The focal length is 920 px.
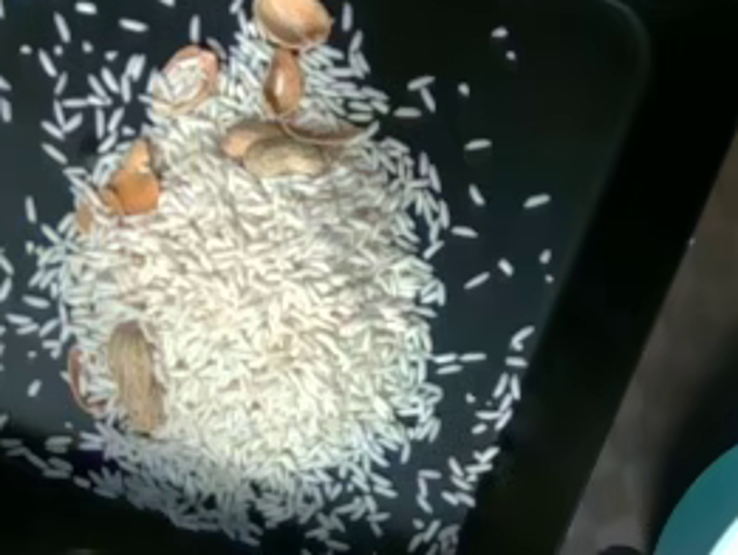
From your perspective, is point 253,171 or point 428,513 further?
point 428,513

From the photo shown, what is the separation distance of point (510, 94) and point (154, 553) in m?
0.147

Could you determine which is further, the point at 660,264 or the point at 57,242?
the point at 57,242

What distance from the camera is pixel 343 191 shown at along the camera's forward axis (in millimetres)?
229

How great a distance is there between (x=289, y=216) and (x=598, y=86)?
0.086 meters

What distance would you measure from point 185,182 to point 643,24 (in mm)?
122

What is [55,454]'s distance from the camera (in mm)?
238

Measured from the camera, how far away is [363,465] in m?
0.245

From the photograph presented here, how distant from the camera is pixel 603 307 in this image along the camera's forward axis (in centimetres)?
22.5

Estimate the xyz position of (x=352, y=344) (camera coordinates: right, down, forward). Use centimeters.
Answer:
(-0.5, 1.7, 23.5)

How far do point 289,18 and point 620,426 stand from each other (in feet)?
0.450

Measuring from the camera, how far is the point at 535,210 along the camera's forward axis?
0.239 meters

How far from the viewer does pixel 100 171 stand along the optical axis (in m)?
0.229

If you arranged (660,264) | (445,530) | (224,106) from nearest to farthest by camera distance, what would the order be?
(660,264) < (224,106) < (445,530)

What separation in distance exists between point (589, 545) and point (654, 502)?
0.83 inches

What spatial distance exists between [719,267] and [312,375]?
0.364 ft

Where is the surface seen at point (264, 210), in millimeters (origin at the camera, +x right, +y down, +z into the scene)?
(-26, -16, 225)

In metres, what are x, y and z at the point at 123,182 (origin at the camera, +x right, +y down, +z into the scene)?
(-0.061, -0.023, 0.225)

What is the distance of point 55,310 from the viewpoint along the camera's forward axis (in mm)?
233

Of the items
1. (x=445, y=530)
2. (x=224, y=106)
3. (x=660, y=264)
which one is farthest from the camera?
(x=445, y=530)

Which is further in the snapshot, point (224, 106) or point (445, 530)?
point (445, 530)

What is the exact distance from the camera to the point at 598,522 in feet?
0.826

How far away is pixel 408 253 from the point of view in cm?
23.8
